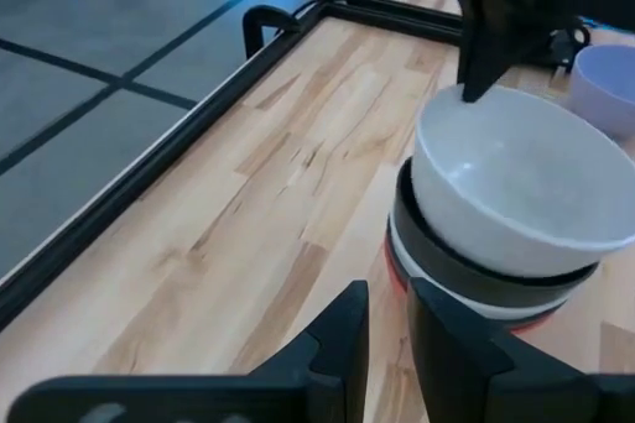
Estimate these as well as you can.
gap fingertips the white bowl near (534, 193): 9 in
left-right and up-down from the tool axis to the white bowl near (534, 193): right: 5 in, down: 1 in
